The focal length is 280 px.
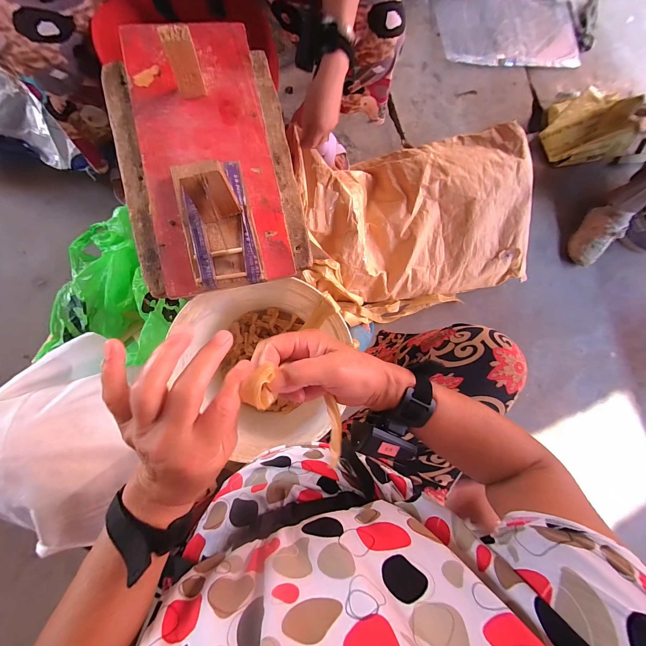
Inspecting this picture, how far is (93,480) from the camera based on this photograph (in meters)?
0.33

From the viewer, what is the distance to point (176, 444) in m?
0.19

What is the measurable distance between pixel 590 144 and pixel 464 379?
0.99 m

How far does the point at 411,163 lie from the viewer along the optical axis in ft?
2.42

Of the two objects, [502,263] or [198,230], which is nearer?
[198,230]

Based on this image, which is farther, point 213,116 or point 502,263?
point 502,263

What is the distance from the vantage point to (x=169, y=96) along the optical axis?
37.9 centimetres

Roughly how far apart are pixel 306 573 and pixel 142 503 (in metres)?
0.15

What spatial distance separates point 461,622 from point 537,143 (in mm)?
1227

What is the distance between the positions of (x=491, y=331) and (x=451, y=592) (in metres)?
0.34

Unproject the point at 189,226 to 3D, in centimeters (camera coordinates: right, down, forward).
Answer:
(-16.6, -11.9, 34.7)

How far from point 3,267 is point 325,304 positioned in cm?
86.5

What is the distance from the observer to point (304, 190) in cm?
65.1

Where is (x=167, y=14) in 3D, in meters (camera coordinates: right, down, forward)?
(-0.277, -0.552, 0.499)

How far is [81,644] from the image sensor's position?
21.5 centimetres

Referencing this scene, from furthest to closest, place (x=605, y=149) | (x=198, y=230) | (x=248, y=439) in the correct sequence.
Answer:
(x=605, y=149) > (x=248, y=439) > (x=198, y=230)

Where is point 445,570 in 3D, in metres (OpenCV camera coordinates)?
(0.103, 0.207, 0.234)

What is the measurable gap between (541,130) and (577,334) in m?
0.68

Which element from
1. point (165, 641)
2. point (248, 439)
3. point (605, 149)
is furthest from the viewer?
point (605, 149)

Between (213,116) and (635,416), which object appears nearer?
(213,116)

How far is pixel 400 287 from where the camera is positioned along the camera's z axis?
31.72 inches

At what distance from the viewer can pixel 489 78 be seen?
0.90m

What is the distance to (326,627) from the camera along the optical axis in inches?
7.90
